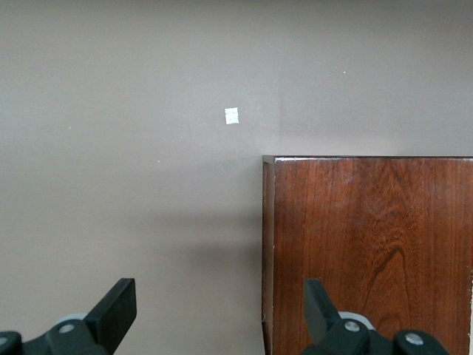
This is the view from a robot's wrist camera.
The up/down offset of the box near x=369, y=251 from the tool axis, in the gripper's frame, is 1.7 inches down.
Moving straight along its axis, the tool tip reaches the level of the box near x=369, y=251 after 7.5 inches.
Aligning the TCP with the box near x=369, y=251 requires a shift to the right.
